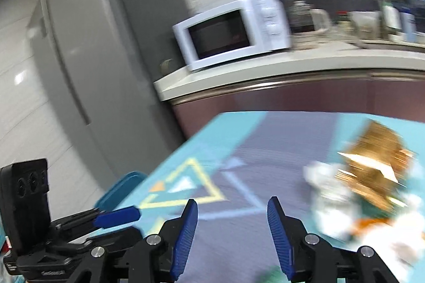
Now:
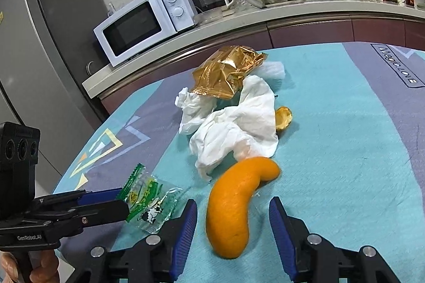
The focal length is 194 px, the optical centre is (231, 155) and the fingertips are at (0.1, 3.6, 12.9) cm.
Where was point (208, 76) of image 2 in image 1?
[362, 172]
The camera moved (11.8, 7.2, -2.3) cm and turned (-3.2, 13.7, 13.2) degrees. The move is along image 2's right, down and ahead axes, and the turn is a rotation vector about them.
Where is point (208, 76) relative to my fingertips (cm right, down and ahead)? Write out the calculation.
In image 1: (362, 172)
Lens distortion: too large to triangulate
Depth by eye: about 21.1 cm
Right of the camera: about -2.6 cm
Down from the camera: about -9.3 cm
From the fingertips = (right, down, depth) - fingertips = (-2.6, -9.3, 21.1) - (0.1, 3.6, 12.9) = (-2.7, -12.9, 8.2) cm
If I closed now, would that point be between the fingertips? no
